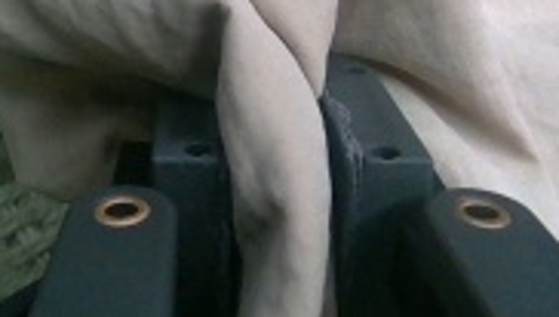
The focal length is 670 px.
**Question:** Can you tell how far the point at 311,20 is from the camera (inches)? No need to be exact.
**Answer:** 3

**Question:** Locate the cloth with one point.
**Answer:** 284,180

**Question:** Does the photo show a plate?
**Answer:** No

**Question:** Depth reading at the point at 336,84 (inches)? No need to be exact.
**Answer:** 4

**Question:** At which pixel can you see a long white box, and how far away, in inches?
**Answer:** Not visible

